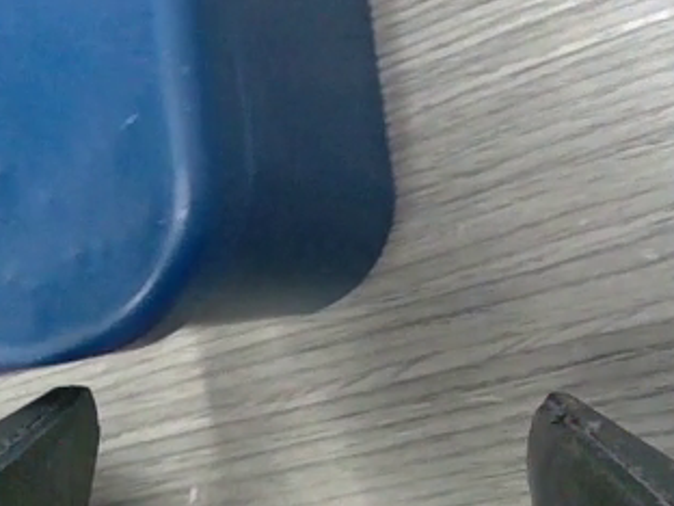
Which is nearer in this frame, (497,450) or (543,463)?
(543,463)

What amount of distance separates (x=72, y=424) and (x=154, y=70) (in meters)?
0.056

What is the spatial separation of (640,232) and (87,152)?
0.087 meters

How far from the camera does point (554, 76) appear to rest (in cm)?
15.8

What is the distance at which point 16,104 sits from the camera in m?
0.125

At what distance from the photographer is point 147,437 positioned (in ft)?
0.628

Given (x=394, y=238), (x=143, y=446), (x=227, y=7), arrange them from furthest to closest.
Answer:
1. (x=143, y=446)
2. (x=394, y=238)
3. (x=227, y=7)

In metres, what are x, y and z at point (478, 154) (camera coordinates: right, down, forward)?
(0.024, -0.017, 0.163)

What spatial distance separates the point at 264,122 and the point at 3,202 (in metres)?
0.037

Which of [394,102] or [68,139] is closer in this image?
[68,139]

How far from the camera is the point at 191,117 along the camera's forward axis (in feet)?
0.375

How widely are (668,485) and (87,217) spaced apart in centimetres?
7.7

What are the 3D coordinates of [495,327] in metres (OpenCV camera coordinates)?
(0.027, 0.013, 0.161)

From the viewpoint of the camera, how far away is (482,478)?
6.35 inches

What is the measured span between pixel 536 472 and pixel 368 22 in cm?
8.4

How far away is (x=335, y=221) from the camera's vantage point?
5.80 inches

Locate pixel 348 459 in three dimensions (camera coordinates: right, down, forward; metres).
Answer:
(0.002, 0.038, 0.172)

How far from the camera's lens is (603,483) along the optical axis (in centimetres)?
11.0

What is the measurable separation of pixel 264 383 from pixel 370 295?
2.8 cm

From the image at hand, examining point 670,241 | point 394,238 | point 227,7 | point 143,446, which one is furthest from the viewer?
point 143,446

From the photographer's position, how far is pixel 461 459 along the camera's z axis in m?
0.163

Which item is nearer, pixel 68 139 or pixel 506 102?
pixel 68 139

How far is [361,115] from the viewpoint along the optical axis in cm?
16.0
